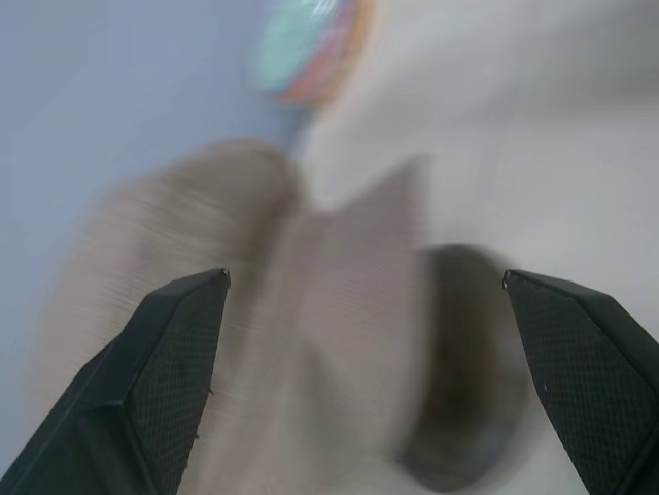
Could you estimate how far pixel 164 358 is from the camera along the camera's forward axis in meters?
0.067

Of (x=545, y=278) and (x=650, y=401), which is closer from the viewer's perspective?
(x=650, y=401)

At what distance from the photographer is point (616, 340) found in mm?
67

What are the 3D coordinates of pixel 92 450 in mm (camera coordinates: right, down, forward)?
(-33, 28, 56)

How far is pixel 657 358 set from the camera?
0.064 meters

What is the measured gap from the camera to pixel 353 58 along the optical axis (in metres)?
0.555

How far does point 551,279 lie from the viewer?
0.295 feet

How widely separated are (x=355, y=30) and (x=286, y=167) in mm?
426

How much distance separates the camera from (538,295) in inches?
3.54

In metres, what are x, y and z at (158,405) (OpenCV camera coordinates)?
(-0.028, 0.025, 0.065)

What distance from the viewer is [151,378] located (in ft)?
0.208

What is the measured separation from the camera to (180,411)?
2.87 inches

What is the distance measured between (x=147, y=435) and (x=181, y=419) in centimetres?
1.2

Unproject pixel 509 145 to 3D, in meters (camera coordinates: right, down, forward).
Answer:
(0.121, -0.070, 0.272)

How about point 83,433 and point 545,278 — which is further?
point 545,278

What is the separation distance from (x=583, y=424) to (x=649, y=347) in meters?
0.019

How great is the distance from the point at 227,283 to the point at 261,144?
11.5 centimetres

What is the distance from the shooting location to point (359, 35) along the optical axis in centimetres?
54.9

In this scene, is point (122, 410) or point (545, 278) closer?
point (122, 410)
